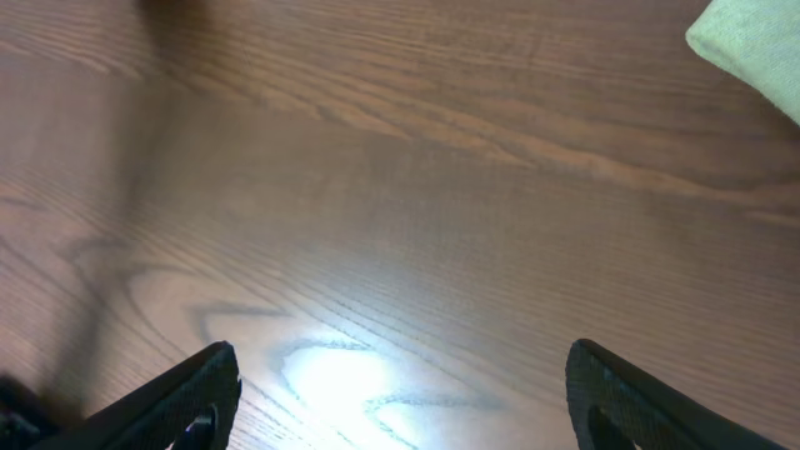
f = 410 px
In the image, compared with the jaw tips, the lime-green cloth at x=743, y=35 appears higher.
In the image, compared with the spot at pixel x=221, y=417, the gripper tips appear higher.
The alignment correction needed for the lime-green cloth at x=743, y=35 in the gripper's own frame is 229 millimetres to the right and 73 millimetres up.
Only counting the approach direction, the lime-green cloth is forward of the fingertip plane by 224 millimetres.
